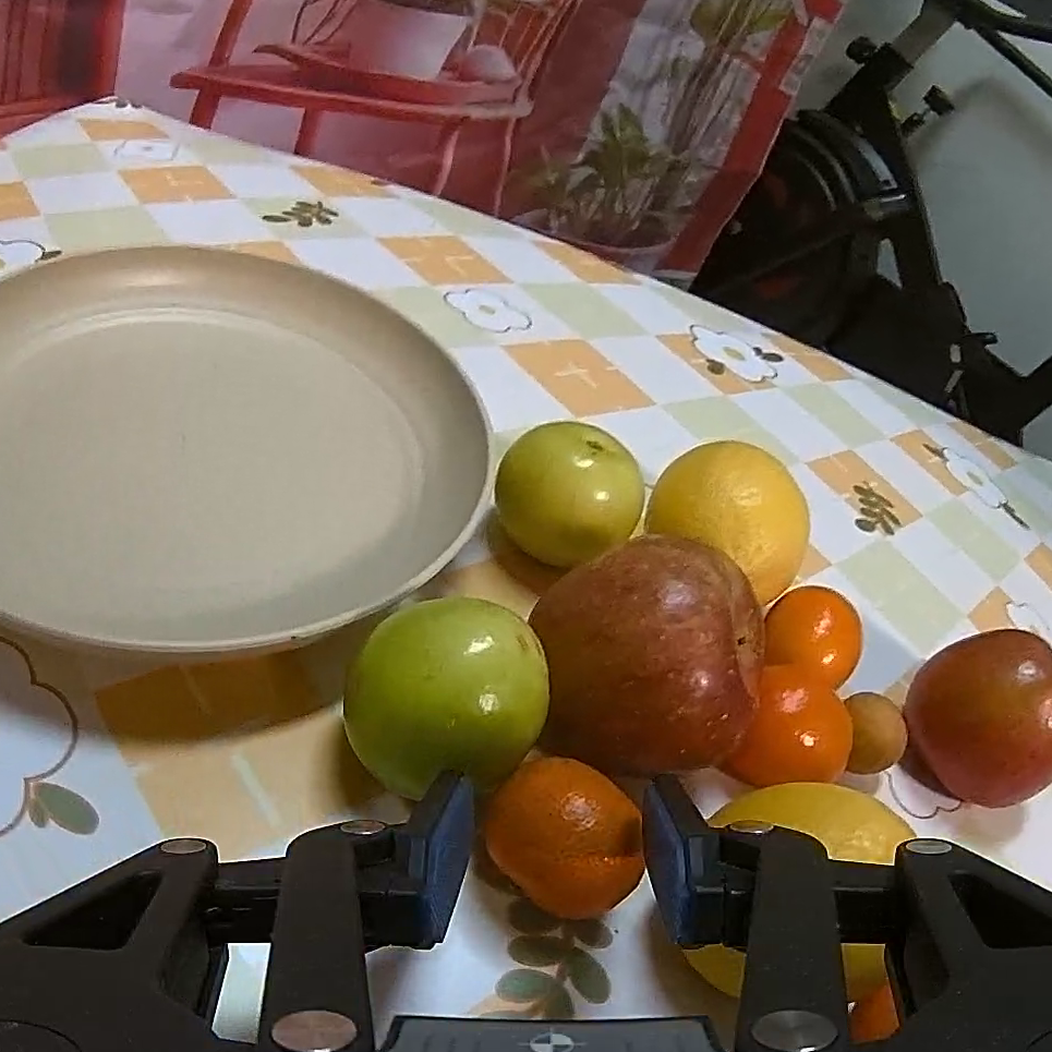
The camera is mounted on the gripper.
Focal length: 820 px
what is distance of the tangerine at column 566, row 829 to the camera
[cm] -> Roughly 16.6 centimetres
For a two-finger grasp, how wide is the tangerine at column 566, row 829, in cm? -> Roughly 3.6 centimetres
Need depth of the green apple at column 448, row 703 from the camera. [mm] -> Roughly 170 millimetres
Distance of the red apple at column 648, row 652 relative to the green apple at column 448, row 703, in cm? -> Roughly 4.7 centimetres
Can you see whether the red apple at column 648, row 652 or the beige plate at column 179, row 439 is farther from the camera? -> The beige plate
